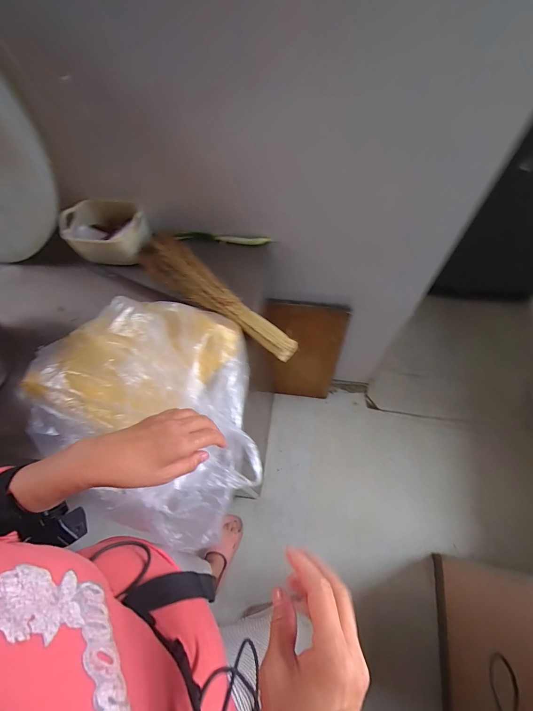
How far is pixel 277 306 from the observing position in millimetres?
862

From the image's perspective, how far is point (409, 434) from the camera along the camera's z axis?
125.2 centimetres

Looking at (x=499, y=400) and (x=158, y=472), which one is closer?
(x=158, y=472)

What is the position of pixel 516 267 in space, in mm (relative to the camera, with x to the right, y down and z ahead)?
(947, -332, 1207)

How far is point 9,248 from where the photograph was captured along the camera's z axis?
67.5cm

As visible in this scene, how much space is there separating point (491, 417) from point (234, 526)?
105.1 centimetres

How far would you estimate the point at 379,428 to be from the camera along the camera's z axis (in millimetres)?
1268

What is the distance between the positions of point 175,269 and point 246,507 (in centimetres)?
89.2

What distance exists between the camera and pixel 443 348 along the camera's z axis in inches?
52.81

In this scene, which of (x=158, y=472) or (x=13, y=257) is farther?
(x=13, y=257)

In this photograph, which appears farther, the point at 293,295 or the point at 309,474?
the point at 309,474

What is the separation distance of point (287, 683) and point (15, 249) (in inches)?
33.17

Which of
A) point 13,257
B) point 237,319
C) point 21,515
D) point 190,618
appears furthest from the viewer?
point 13,257

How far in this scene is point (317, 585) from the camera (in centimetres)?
24.4

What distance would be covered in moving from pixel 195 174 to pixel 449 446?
1249mm

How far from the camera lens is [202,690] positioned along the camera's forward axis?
0.327 m

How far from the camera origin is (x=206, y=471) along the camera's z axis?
0.434 m

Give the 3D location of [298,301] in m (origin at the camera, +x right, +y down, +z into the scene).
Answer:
(0.085, -0.143, 0.842)

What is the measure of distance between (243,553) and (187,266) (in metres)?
0.978

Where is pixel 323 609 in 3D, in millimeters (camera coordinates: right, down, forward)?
(41, 184, 230)

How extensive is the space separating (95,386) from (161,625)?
30.8cm

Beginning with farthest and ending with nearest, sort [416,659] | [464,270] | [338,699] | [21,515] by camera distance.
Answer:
[464,270] → [416,659] → [21,515] → [338,699]

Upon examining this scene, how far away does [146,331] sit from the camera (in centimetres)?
47.4
